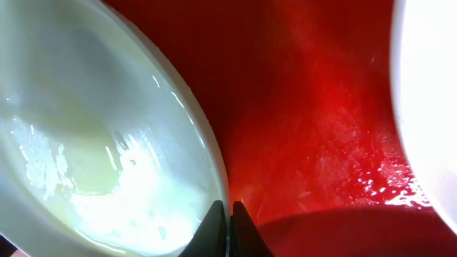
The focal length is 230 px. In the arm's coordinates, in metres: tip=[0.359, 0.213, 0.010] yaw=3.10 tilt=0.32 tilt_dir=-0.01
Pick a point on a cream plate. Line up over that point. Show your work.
Cream plate: pixel (432, 107)
Going straight down, the gripper lands at: (236, 188)
Error right in the image ~ 0.059 m
Error up in the image ~ 0.049 m
Image right, in the arm's axes = (cos(yaw), sin(yaw)) = (cos(3.10), sin(3.10)) = (-0.999, 0.042)
Image up, in the arm's axes = (-sin(yaw), cos(yaw)) = (-0.042, -0.999)
Move = error right * image right + error up * image up = 0.059 * (-0.999, 0.042) + 0.049 * (-0.042, -0.999) = (-0.061, -0.046) m
Goal = tip + move = (0.359, 0.213) + (-0.061, -0.046) = (0.298, 0.167) m
Length of the move = sqrt((-0.061)**2 + (-0.046)**2) = 0.076 m
Lined up before the move (within 0.02 m)? 0.076 >= 0.02, so no
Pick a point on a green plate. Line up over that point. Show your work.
Green plate: pixel (107, 143)
Going straight down, the gripper lands at: (236, 188)
Error right in the image ~ -0.069 m
Error up in the image ~ 0.014 m
Image right, in the arm's axes = (cos(yaw), sin(yaw)) = (cos(3.10), sin(3.10)) = (-0.999, 0.042)
Image up, in the arm's axes = (-sin(yaw), cos(yaw)) = (-0.042, -0.999)
Move = error right * image right + error up * image up = -0.069 * (-0.999, 0.042) + 0.014 * (-0.042, -0.999) = (0.068, -0.017) m
Goal = tip + move = (0.359, 0.213) + (0.068, -0.017) = (0.427, 0.196) m
Length of the move = sqrt(0.068**2 + (-0.017)**2) = 0.070 m
Lined up before the move (within 0.02 m)? 0.070 >= 0.02, so no
